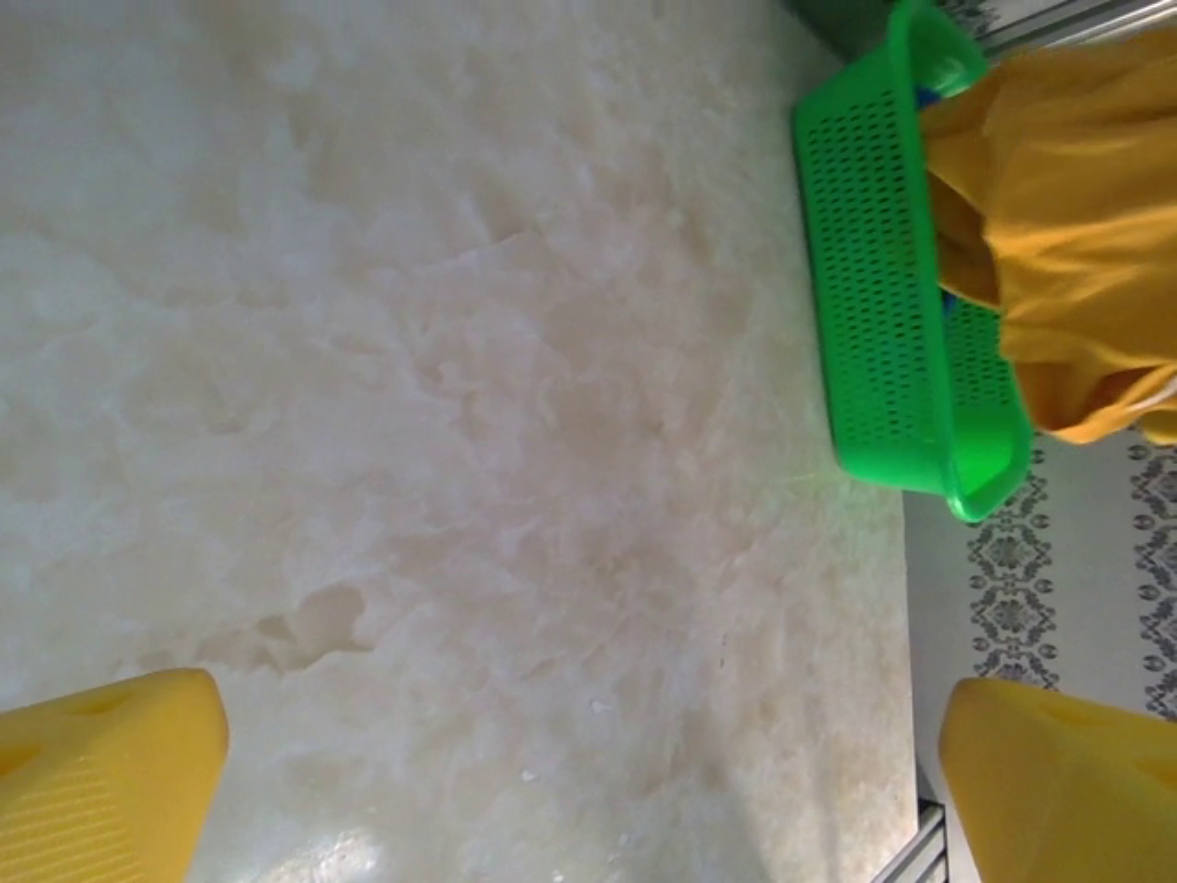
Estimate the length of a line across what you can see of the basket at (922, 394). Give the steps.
Actual size: about 30.7 cm
Edges: (882, 46), (939, 493)
Size in pixels = sqrt((939 - 882)^2 + (493 - 46)^2) = 451 px
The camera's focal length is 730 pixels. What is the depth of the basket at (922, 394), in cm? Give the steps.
Depth = focal length * actual size / size in pixels = 730 * 30.7 / 451 = 49.7 cm
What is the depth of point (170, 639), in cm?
22.3
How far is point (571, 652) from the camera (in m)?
0.350
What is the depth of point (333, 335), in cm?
26.9
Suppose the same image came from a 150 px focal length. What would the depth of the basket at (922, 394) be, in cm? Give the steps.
Depth = focal length * actual size / size in pixels = 150 * 30.7 / 451 = 10.2 cm
